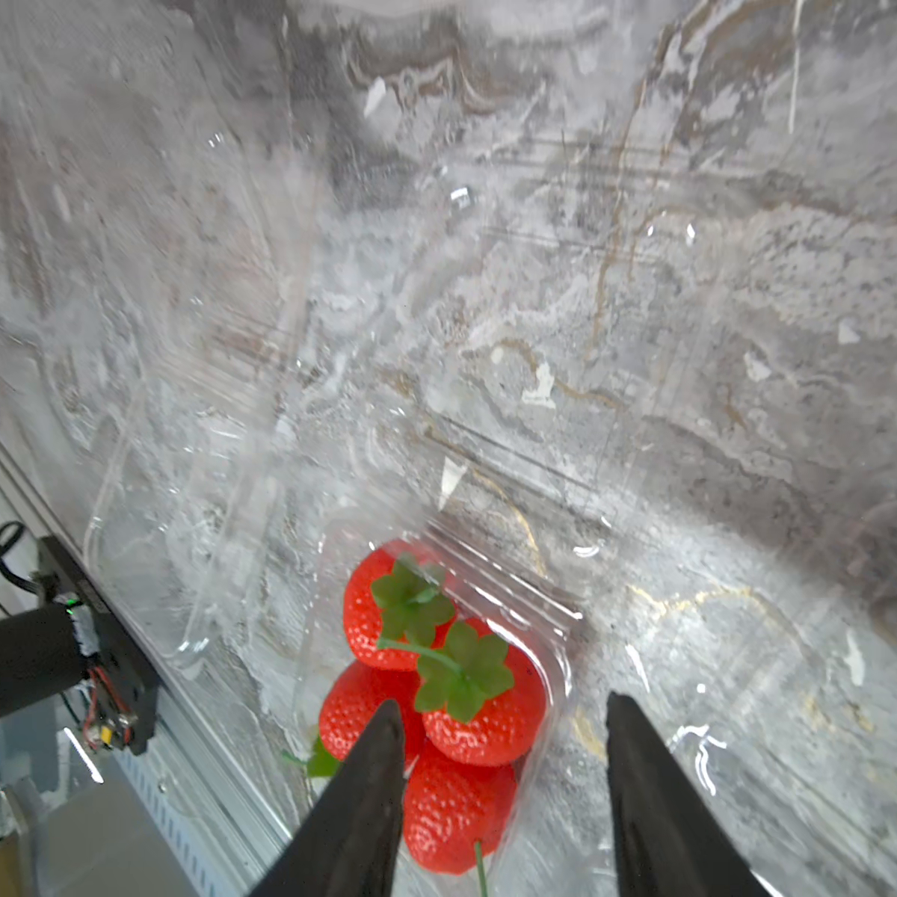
gripper tip distance to the green-capped strawberry near (397, 605) (m): 0.07
